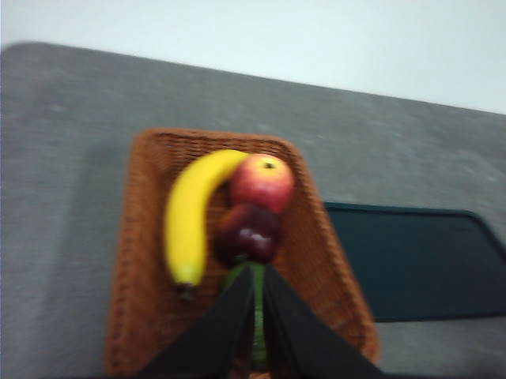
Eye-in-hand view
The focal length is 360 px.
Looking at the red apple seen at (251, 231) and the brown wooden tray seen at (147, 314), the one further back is the red apple.
